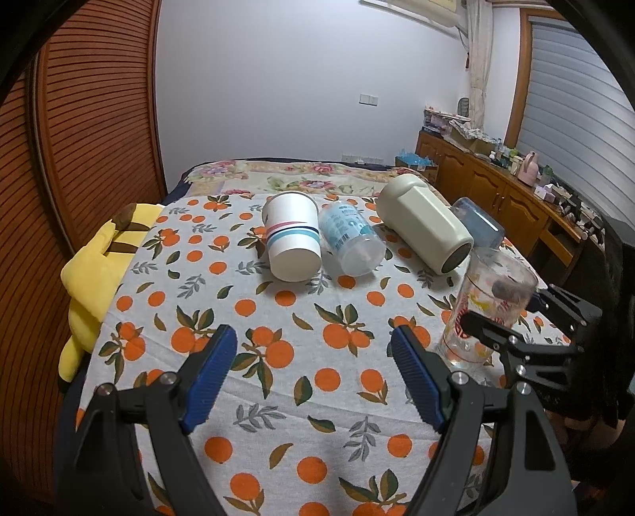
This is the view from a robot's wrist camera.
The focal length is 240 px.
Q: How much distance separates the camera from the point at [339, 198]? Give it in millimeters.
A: Estimated at 428 mm.
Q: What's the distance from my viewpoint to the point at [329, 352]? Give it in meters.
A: I'd estimate 0.202 m.
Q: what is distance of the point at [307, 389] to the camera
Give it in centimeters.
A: About 17.3 cm.
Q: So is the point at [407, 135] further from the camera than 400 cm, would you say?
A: no
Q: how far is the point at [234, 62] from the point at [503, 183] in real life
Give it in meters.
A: My estimate is 2.170 m.
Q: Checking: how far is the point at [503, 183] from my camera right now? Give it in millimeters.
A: 1178 mm from the camera.
